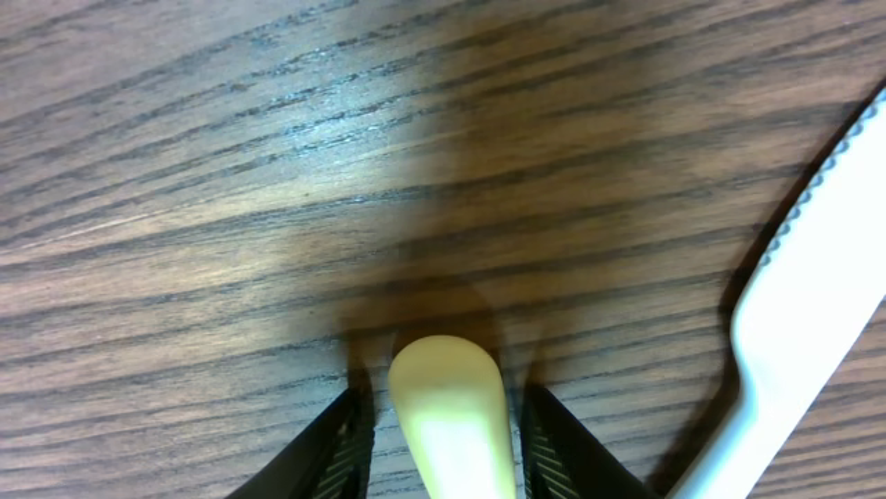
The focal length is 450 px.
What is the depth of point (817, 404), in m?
0.10
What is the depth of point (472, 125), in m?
0.07
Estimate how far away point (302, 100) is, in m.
0.07
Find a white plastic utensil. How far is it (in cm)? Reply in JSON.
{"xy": [810, 300], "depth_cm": 7.9}
